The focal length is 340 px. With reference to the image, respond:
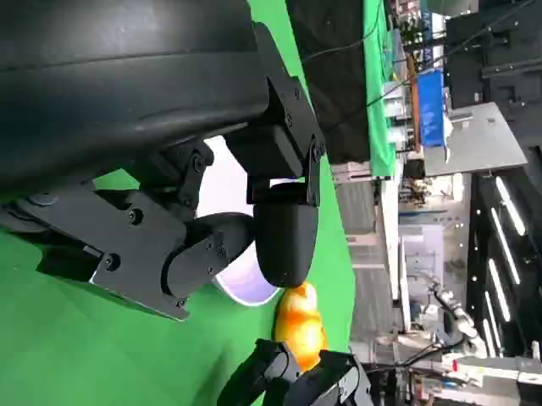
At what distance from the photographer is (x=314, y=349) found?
35.6 cm

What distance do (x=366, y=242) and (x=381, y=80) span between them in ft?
2.296

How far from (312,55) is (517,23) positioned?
197.8 cm

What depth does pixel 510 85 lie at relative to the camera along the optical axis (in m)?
2.081

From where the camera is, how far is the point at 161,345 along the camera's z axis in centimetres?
20.2

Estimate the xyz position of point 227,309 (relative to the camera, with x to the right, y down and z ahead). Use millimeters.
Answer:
(-40, 88, 280)

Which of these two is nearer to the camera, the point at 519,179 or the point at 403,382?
the point at 403,382

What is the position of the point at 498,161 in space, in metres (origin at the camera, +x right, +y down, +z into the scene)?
(0.878, -0.168, 1.302)

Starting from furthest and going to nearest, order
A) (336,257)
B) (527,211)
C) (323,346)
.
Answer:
(527,211) → (336,257) → (323,346)

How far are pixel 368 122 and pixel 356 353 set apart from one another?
221.6 cm

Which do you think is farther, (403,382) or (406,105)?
(403,382)

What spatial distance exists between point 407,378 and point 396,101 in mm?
2613

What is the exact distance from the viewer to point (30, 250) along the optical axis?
5.41 inches

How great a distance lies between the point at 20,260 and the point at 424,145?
3.915 feet

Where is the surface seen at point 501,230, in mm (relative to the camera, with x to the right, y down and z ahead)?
(3122, 363, 4560)

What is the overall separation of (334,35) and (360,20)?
7.7 cm

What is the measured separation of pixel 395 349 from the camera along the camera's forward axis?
2.550 m

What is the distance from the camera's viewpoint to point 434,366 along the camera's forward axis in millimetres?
2465

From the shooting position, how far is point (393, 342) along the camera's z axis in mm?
2553

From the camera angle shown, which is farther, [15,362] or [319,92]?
[319,92]

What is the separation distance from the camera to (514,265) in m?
4.459

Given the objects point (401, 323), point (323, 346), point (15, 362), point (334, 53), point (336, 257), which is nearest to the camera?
point (15, 362)

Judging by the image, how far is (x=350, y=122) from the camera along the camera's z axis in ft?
3.463
